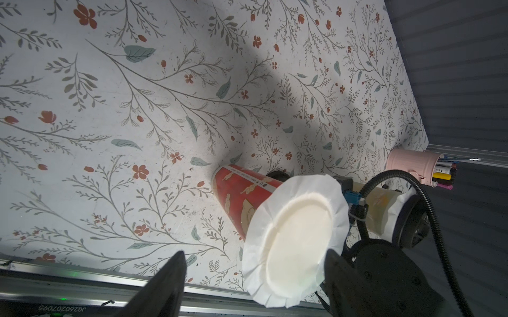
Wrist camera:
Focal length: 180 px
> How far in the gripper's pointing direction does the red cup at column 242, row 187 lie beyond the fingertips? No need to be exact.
105 millimeters
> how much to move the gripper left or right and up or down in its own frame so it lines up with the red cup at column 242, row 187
12 millimeters left, 31 millimeters down
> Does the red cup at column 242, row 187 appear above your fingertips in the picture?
yes
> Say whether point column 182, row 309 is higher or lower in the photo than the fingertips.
lower
